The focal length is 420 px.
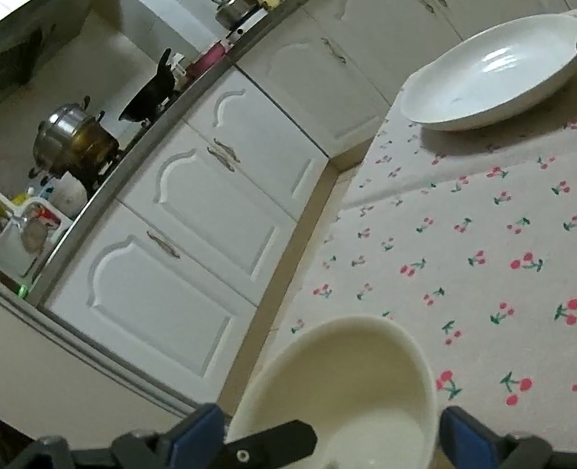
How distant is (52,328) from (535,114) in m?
0.86

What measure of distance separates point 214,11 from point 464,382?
2.03 metres

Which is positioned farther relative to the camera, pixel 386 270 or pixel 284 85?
pixel 284 85

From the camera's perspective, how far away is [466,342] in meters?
0.18

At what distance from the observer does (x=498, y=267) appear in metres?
0.20

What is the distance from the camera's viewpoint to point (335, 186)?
1.77 meters

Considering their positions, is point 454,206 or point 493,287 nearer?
point 493,287

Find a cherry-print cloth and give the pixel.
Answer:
(534,212)

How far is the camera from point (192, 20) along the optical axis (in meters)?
1.81

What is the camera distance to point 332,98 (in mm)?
1581

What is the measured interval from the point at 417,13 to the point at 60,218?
3.932 feet

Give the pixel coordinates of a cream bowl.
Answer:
(342, 421)

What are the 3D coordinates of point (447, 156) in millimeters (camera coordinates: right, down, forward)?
(118, -62, 305)

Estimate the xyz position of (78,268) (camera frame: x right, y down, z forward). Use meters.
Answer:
(-0.555, 0.067, 1.031)

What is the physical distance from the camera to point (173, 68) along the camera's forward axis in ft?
5.51

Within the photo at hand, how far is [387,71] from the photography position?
140.4cm

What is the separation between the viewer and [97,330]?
101.5cm

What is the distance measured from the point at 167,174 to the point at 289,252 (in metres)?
0.52

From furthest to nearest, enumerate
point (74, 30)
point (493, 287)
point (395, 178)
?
point (74, 30), point (395, 178), point (493, 287)
